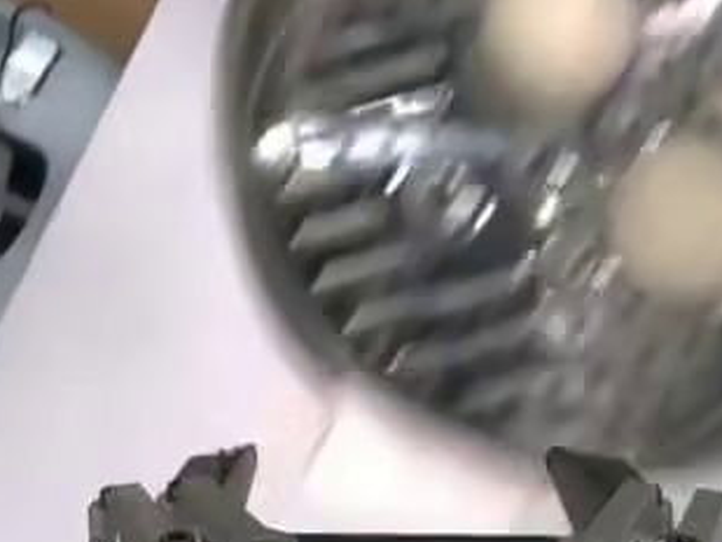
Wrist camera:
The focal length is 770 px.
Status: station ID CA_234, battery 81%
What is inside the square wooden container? The container is round and metal, holding pale round items.
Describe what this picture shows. A blurry wrist-camera view shows a shiny, round, slotted metal container holding pale round items on a white surface, with dark gripper fingers at the bottom and a grey object at the upper left.
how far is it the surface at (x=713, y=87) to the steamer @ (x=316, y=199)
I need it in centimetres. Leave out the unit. 21.2
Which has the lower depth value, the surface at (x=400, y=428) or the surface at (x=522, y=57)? surface at (x=400, y=428)
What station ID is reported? CA_234
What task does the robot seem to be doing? Possibly handling round, bun-like items in a metal steamer.
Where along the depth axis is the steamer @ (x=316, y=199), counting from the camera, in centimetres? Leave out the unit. 36.4
